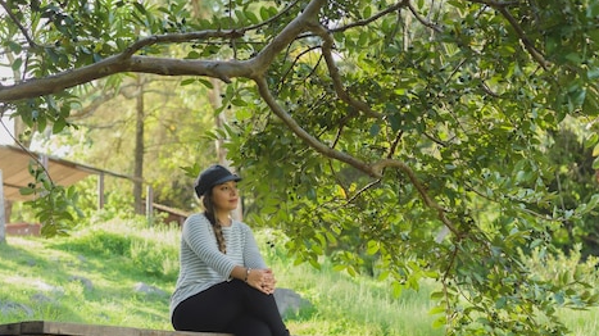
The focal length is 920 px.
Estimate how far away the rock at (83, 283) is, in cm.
1408.6
